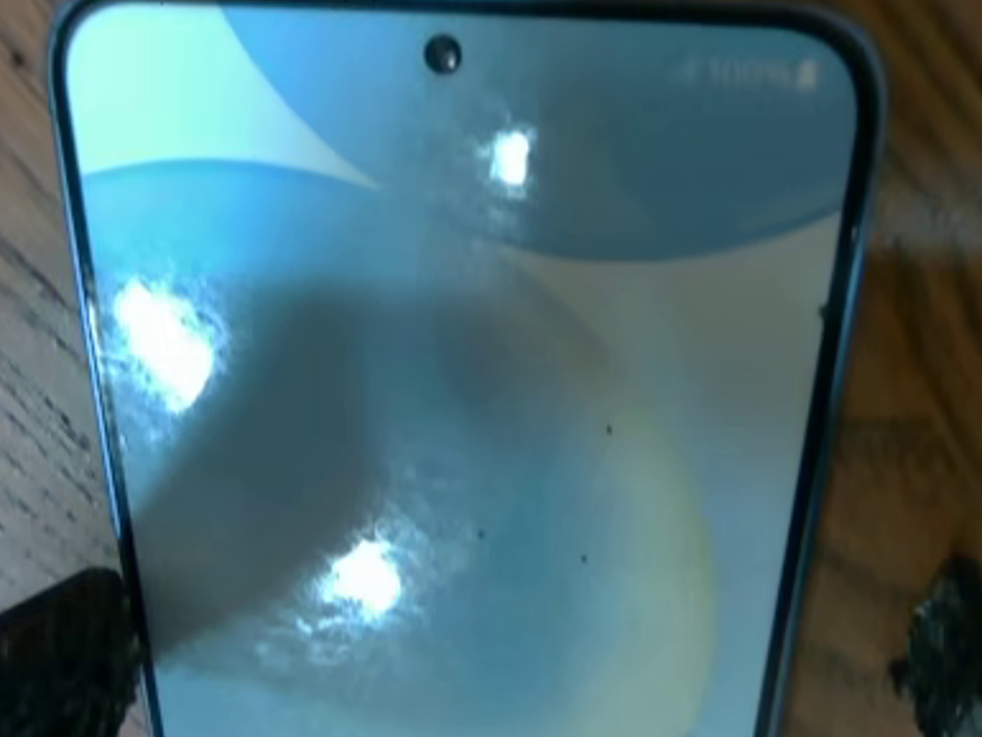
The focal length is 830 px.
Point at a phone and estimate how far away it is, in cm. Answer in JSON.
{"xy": [468, 212], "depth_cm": 8.1}
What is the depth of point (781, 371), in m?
0.084
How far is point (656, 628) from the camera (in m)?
0.096
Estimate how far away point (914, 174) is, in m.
0.085
